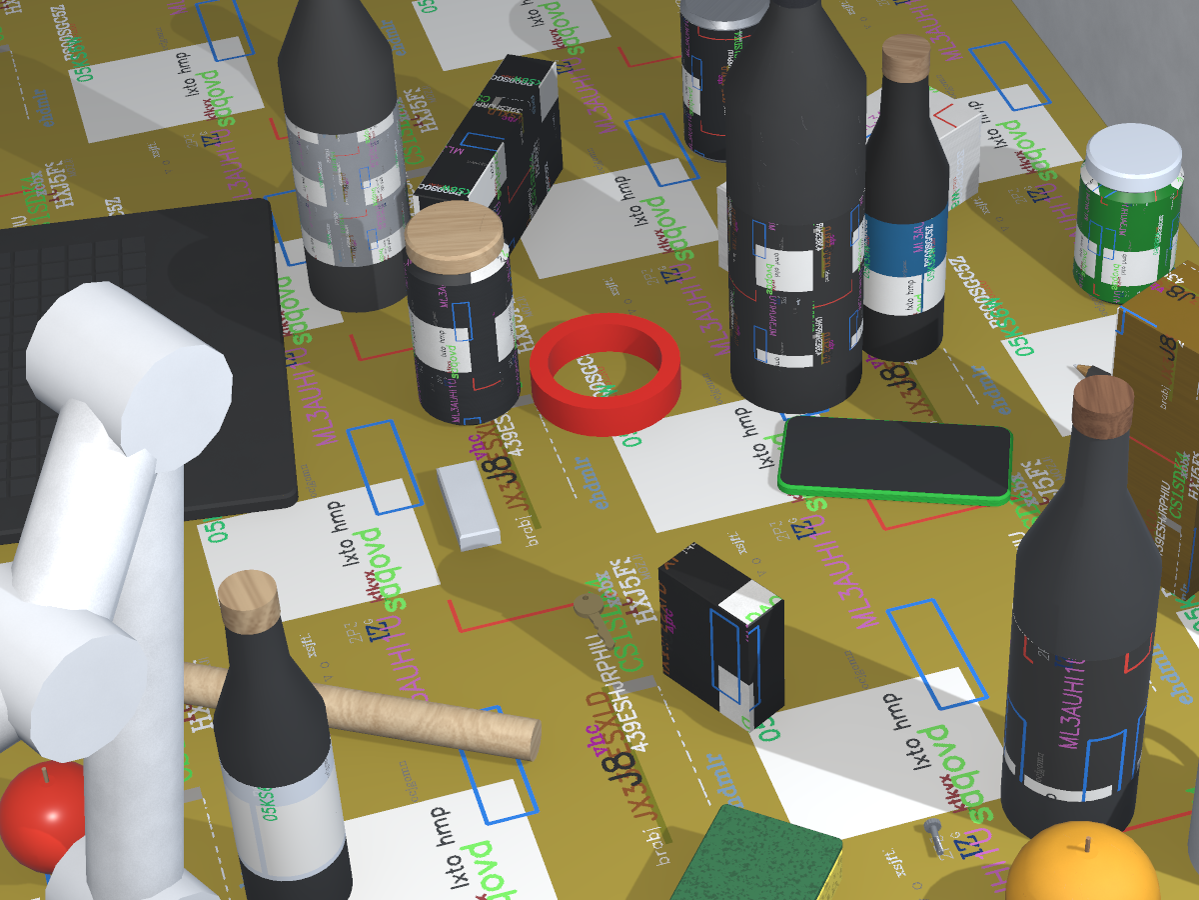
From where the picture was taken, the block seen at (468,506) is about 6.0 feet away.
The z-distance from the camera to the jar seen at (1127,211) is 6.3 feet.
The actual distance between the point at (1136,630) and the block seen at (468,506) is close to 1.6 feet.
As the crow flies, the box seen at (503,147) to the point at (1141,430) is 1.7 feet.
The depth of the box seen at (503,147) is 6.5 feet.
